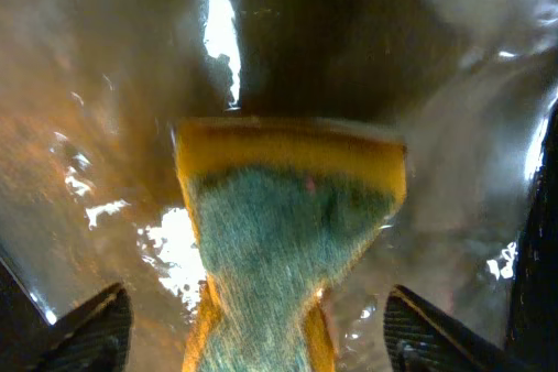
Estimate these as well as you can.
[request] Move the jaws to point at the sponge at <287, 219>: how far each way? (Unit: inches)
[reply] 0.3 right, then 1.1 up
